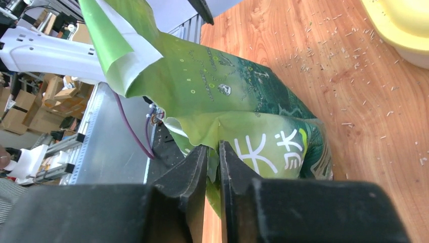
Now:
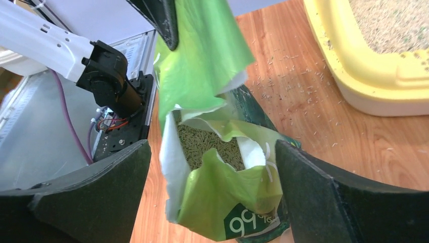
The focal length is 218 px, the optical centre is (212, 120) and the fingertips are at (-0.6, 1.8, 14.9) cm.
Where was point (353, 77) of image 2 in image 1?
[405, 31]
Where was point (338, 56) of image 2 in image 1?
[384, 8]
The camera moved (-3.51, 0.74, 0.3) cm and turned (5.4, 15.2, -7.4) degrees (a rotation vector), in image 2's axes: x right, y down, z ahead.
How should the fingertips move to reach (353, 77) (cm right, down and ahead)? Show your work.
Same point in image 1: (405, 31)
Lens distortion: small
With the camera's turn undone = (405, 31) rotated by (-5.4, -15.2, 7.4) degrees = (323, 84)
Disparity in x = 323 - 353 = -30 px
Pixels from centre = 323 - 212 = 111 px
Depth = (focal length * move right - pixels from centre * move ahead) / disparity = (218 * (-3.51) - 111 * 0.3) / (-30) = (-765.18 - 33.3) / (-30) = -798.48 / (-30) = 26.6 cm
Right of the camera: about 17.5 cm
Down from the camera: about -5.3 cm
Offset = (right, down, depth) - fingertips = (17.5, -5.3, 26.6) - (-0.6, 1.8, 14.9) = (18.1, -7.1, 11.7) cm
Would closing now pinch that exact spot? no
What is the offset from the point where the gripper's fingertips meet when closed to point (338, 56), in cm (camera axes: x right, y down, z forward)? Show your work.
Same point in image 1: (384, 8)
Lens distortion: small
With the camera's turn undone = (384, 8) rotated by (-5.4, -15.2, 7.4) degrees = (310, 62)
Disparity in x = 310 - 338 = -28 px
Pixels from centre = 310 - 212 = 98 px
Depth = (focal length * move right - pixels from centre * move ahead) / disparity = (218 * (-3.51) - 98 * 0.3) / (-28) = (-765.18 - 29.4) / (-28) = -794.58 / (-28) = 28.4 cm
Right of the camera: about 16.7 cm
Down from the camera: about -8.4 cm
Offset = (right, down, depth) - fingertips = (16.7, -8.4, 28.4) - (-0.6, 1.8, 14.9) = (17.3, -10.2, 13.5) cm
Would closing now pinch that exact spot? no
